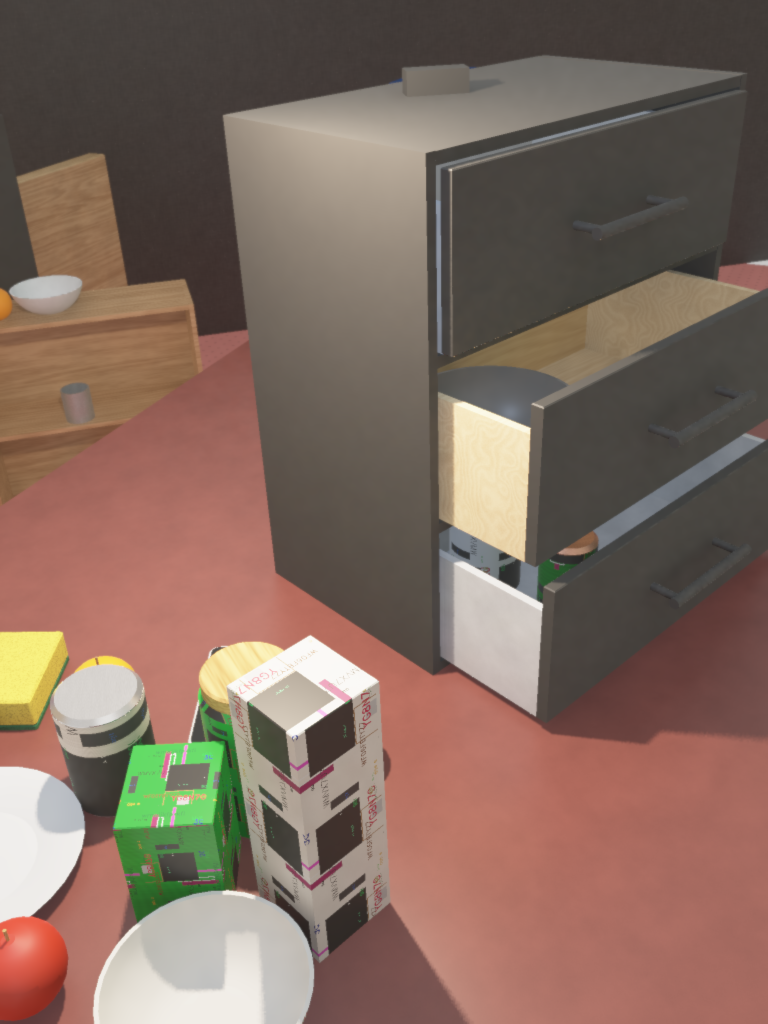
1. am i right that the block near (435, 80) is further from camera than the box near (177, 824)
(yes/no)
Yes
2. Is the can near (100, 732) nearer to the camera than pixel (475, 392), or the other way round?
The can near (100, 732) is nearer.
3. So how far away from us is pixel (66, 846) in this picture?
Approximately 31.2 in.
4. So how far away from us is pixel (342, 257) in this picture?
Maybe 32.5 in.
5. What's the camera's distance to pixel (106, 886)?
Around 30.5 in.
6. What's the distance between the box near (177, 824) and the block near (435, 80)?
My estimate is 26.9 in.
